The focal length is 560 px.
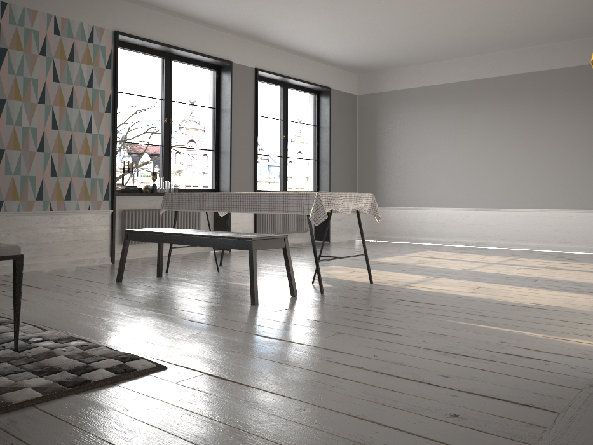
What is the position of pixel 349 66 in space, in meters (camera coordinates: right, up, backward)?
(0.91, 2.67, -9.43)

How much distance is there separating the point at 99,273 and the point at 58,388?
3508 mm

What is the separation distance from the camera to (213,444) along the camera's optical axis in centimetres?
174

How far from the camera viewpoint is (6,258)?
2597 mm

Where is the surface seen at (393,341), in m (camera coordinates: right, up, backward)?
(0.50, -0.61, -2.95)

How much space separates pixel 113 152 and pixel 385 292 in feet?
11.7

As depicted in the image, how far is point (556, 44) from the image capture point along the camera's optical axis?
7907mm

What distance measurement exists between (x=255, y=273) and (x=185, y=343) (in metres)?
1.11

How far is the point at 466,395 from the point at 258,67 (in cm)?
669

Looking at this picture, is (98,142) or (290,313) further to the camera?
(98,142)

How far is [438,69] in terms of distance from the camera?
29.8 feet

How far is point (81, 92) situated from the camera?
235 inches

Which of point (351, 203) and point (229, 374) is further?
point (351, 203)

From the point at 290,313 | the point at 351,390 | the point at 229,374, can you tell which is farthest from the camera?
the point at 290,313

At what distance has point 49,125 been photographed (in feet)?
18.8

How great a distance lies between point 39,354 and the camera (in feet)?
8.52

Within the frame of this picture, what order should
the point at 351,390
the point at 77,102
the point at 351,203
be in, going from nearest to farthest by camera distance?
the point at 351,390 → the point at 351,203 → the point at 77,102

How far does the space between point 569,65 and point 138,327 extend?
7180 mm

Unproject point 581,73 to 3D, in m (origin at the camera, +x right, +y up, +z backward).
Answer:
(4.01, 2.09, -7.72)

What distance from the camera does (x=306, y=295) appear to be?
4328 millimetres

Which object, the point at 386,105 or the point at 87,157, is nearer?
the point at 87,157

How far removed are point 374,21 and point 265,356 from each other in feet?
18.0

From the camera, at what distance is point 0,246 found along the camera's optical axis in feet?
8.57
